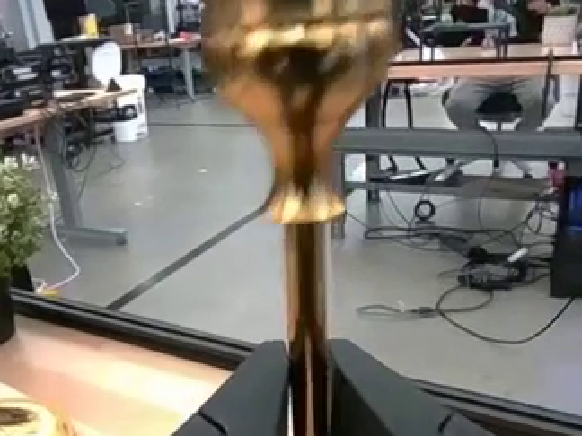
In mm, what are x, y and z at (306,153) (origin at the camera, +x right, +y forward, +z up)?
(2, 88, 9)

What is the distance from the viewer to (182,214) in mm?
3550

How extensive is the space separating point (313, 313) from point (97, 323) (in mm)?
523

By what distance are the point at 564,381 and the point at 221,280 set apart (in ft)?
4.775

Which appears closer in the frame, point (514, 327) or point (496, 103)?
point (514, 327)

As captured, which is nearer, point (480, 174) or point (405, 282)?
point (405, 282)

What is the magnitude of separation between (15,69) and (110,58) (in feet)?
6.772

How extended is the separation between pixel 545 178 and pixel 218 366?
2590 mm

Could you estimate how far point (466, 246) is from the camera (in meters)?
2.789

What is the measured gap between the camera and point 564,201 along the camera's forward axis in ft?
7.361

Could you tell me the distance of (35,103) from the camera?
2791 millimetres

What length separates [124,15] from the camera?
5.323m

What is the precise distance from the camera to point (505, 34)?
2.626 m

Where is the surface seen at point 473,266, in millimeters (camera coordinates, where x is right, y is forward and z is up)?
(785, 2584, -217)

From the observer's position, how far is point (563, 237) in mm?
2281

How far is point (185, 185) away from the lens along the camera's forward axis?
13.459 ft

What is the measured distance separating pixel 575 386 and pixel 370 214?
1.657m

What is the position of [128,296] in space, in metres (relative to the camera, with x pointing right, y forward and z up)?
(-0.734, 2.555, -0.357)

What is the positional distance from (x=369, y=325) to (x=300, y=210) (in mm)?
2187

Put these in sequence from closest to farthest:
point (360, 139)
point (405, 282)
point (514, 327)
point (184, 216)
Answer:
1. point (514, 327)
2. point (405, 282)
3. point (360, 139)
4. point (184, 216)

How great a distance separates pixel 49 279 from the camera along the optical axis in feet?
9.153

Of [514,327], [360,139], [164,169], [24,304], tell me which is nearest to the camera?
[24,304]

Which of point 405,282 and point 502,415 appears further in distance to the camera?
point 405,282
